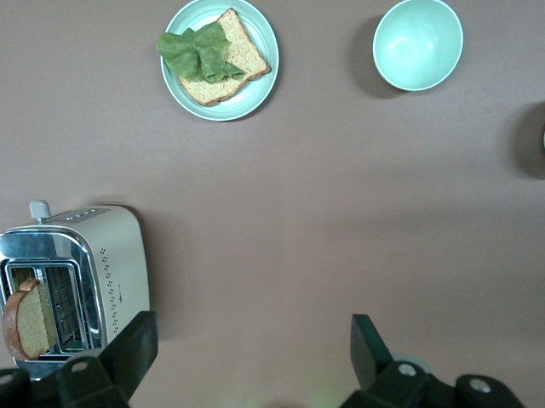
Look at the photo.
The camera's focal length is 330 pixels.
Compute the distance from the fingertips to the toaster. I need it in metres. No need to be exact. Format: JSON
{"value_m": 0.40}
